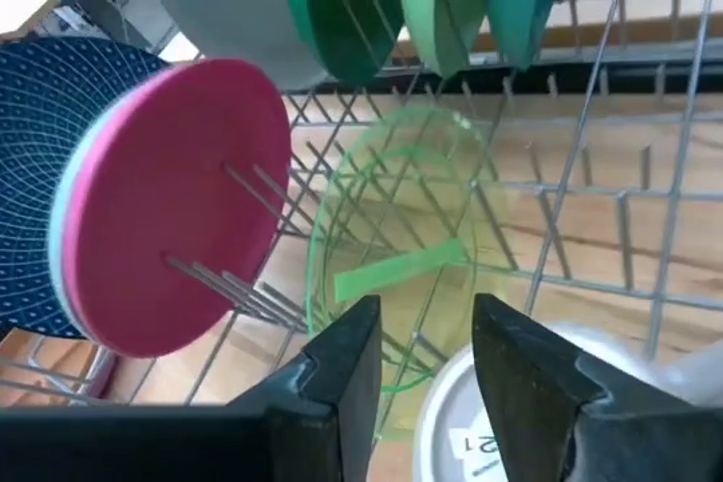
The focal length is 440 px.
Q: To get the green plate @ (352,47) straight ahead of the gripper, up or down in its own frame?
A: It's up.
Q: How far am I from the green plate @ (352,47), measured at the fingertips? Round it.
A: 31 cm in a straight line.
